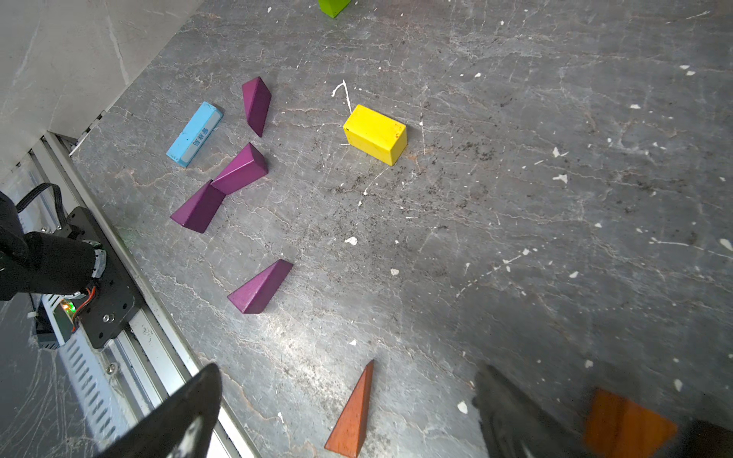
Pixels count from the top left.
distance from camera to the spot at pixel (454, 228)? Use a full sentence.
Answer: Measured from the camera, the spot at pixel (454, 228) is 24.1cm away.
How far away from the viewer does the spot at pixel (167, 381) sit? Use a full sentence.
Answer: The distance from the camera to the spot at pixel (167, 381) is 26.8cm.
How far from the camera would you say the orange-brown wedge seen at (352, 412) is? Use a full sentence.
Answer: From the lens, the orange-brown wedge seen at (352, 412) is about 19.3cm away.
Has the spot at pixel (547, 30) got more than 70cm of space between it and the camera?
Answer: no
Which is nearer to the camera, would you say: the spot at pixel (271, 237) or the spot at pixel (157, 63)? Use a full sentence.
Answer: Between the spot at pixel (271, 237) and the spot at pixel (157, 63), the one closer to the camera is the spot at pixel (271, 237).
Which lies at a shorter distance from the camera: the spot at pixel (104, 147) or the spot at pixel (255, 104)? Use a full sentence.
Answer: For the spot at pixel (104, 147) versus the spot at pixel (255, 104), closer to the camera is the spot at pixel (255, 104).
